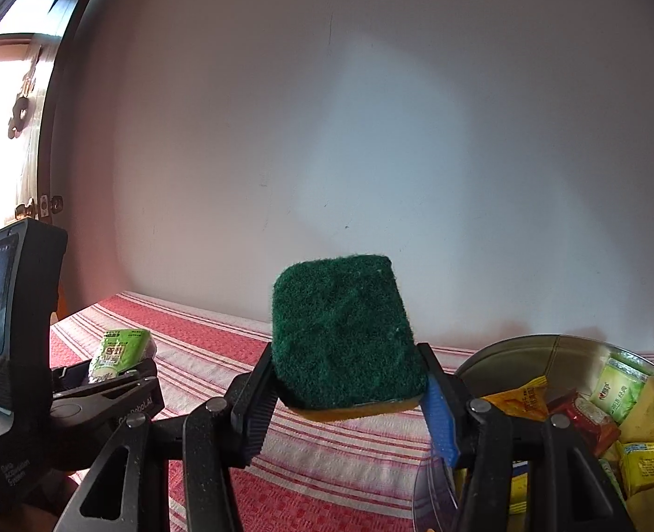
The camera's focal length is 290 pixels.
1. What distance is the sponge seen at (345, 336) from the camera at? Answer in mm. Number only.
91
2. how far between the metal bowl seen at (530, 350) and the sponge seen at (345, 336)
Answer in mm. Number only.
203
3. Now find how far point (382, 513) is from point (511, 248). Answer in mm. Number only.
285
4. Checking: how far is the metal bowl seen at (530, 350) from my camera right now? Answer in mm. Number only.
193
